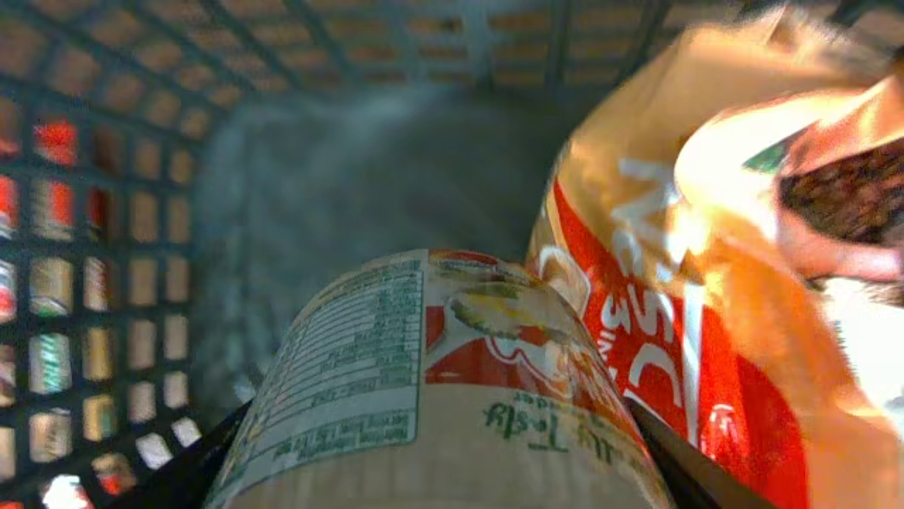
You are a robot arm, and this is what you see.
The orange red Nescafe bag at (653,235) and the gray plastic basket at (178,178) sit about 26 cm from each other.
